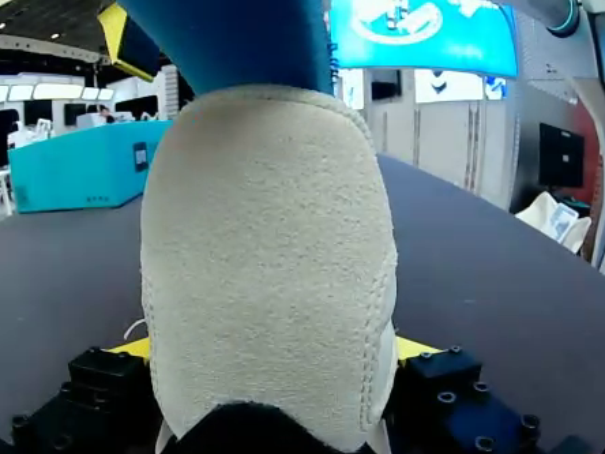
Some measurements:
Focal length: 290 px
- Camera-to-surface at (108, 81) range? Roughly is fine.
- About 513 cm.
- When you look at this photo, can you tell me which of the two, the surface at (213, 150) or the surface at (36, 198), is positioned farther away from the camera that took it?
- The surface at (36, 198).
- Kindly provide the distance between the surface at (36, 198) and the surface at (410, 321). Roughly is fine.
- About 63 cm.
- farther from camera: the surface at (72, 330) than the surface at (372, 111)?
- No.
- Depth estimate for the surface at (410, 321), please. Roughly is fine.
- About 17 cm.
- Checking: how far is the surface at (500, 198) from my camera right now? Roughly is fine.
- About 166 cm.
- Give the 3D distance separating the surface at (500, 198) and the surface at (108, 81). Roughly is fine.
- About 770 cm.
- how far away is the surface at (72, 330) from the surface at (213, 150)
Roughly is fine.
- About 18 cm.
